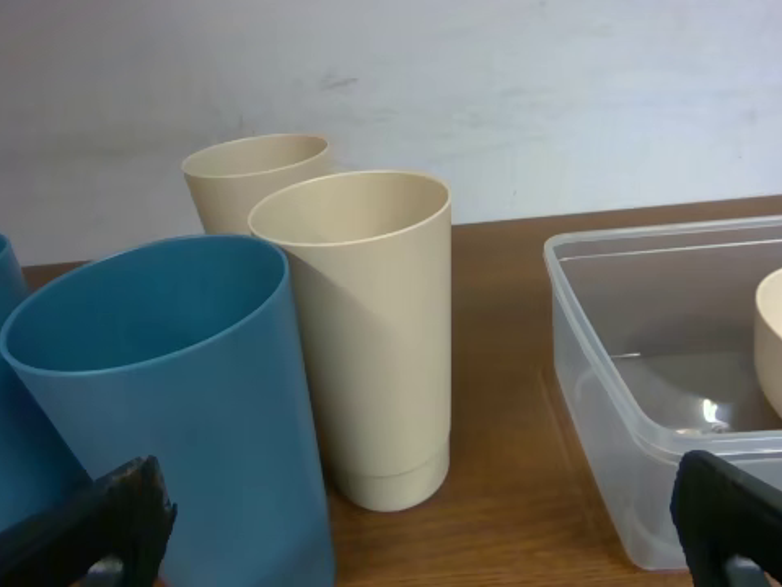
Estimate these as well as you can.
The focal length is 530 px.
If the hand sits mid-frame, which side of it, left or right, has more room to spare because of the blue cup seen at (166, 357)?
Answer:
right
Which way should the gripper drift, right or left, to bump into the blue cup?
Answer:
left
